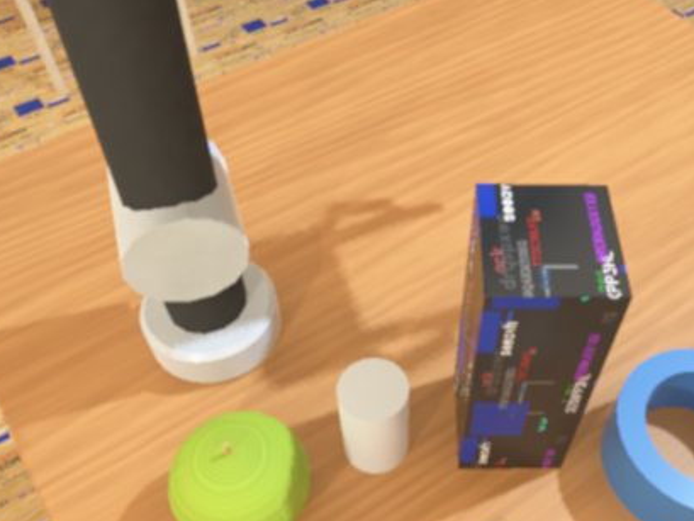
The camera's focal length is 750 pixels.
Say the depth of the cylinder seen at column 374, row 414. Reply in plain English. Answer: The cylinder seen at column 374, row 414 is at a depth of 0.418 m.
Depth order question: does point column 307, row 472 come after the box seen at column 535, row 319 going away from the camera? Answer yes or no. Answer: Yes
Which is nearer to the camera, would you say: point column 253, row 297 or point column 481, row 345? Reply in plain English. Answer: Of point column 253, row 297 and point column 481, row 345, nearest the camera position is point column 481, row 345.
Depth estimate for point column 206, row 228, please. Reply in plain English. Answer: In camera coordinates, point column 206, row 228 has a depth of 0.415 m.
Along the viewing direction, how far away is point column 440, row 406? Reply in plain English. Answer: Point column 440, row 406 has a depth from the camera of 0.497 m.
